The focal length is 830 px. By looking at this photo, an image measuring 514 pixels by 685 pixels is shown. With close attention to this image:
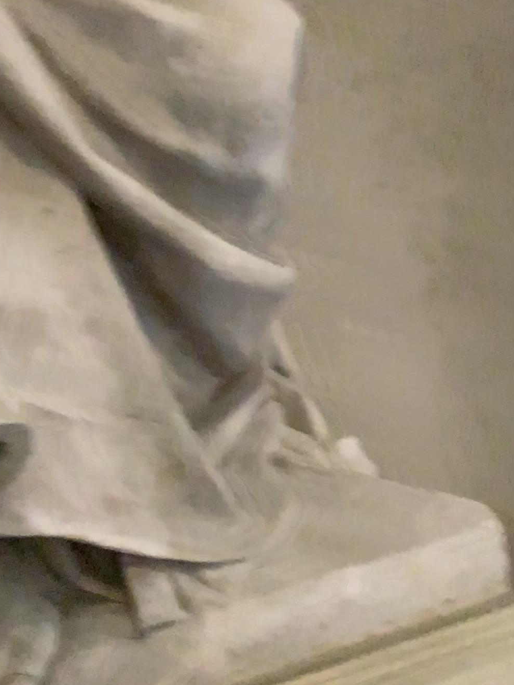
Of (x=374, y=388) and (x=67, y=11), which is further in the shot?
(x=374, y=388)

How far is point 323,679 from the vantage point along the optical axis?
1.35 metres

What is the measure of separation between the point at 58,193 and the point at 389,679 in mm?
940

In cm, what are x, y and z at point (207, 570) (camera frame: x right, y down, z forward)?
(-9, 39, 140)

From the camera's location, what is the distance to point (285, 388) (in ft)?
6.82

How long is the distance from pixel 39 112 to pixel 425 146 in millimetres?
1547

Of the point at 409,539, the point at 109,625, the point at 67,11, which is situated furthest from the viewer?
the point at 409,539

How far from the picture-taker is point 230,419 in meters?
1.70

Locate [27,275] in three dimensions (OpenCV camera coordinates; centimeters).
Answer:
(-31, -9, 111)

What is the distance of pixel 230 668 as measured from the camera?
1.38 metres

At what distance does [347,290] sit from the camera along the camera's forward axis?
7.98 feet

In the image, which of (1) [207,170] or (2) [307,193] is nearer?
(1) [207,170]

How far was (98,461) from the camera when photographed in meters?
1.21

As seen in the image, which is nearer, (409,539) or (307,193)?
(409,539)

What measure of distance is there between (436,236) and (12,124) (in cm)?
153

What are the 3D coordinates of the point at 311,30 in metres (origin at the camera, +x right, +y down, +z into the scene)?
(0.16, -0.90, 2.45)

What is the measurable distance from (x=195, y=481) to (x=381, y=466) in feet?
3.84

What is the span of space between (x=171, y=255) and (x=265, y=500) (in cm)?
59

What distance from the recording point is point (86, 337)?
1173 mm

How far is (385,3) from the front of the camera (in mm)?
2394

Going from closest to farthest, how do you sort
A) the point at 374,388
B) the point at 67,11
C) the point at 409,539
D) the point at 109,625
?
1. the point at 67,11
2. the point at 109,625
3. the point at 409,539
4. the point at 374,388

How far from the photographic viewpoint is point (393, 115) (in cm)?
240

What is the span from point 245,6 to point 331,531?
0.91 m
